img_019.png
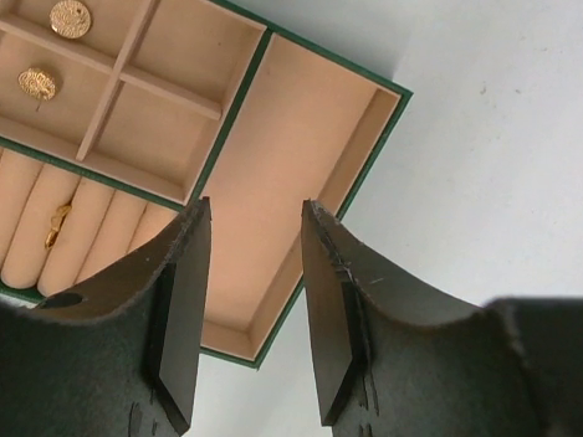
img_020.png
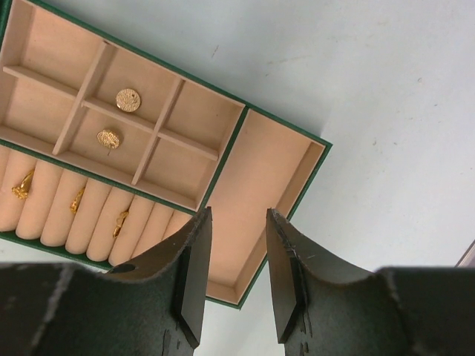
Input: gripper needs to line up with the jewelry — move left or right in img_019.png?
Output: Left.
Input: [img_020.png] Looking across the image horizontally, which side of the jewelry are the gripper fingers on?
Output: Right.
